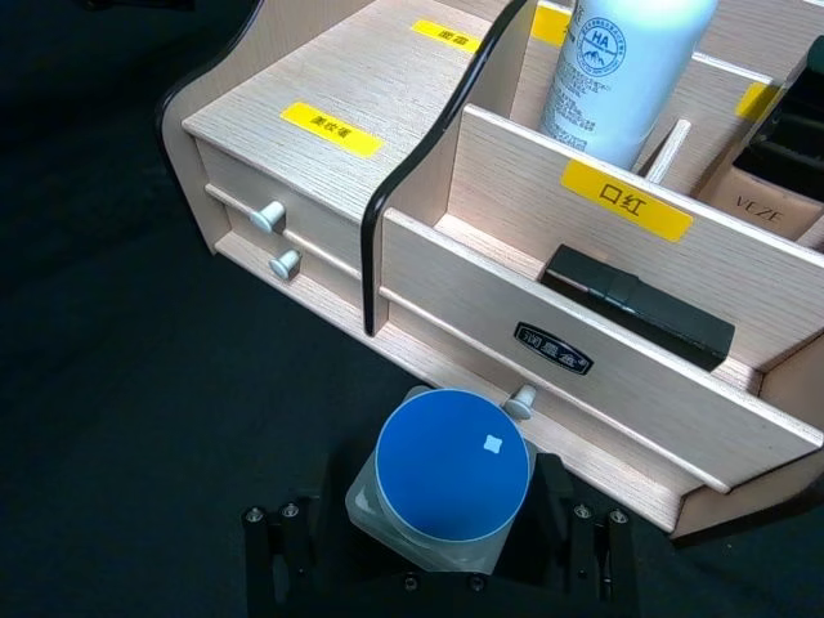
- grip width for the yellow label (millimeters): 12
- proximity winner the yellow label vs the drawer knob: yellow label
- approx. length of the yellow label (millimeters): 51
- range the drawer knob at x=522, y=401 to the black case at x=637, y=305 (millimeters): 62
